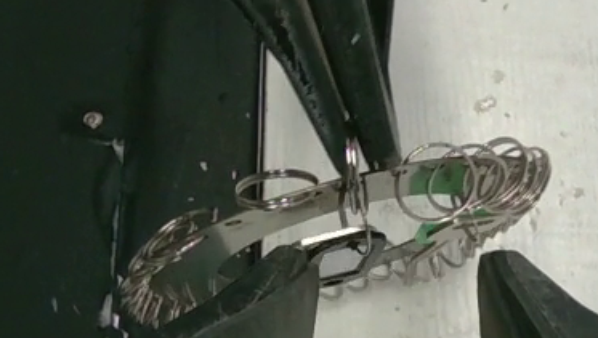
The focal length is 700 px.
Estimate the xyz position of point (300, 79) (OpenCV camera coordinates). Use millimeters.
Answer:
(1, -20, 154)

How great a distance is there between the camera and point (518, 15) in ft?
1.15

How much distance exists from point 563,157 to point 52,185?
0.24m

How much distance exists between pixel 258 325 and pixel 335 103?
0.07 meters

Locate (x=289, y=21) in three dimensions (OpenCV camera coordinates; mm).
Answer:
(-2, -31, 150)

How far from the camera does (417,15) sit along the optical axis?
0.35 metres

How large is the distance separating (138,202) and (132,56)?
0.07 m

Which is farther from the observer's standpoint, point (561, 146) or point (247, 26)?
point (247, 26)

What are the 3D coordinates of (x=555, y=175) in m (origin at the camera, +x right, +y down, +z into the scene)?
(0.125, 0.003, 0.325)

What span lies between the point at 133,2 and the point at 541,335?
12.47 inches

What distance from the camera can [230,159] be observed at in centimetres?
34.0

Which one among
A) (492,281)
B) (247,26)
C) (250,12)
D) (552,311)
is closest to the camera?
(552,311)

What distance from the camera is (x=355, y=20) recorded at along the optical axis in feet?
0.49

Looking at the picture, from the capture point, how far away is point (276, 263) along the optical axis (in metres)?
0.13

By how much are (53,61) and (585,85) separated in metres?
0.26

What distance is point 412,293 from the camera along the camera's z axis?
31.5 centimetres

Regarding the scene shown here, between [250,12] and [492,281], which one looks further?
[250,12]

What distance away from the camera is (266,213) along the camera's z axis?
0.18 m

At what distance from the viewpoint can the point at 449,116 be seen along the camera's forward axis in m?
0.34

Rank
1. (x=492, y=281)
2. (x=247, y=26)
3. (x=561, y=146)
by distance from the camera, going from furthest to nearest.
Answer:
(x=247, y=26) → (x=561, y=146) → (x=492, y=281)

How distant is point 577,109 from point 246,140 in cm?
16.5

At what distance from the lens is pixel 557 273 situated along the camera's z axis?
12.27 inches

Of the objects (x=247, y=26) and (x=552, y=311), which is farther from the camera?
(x=247, y=26)
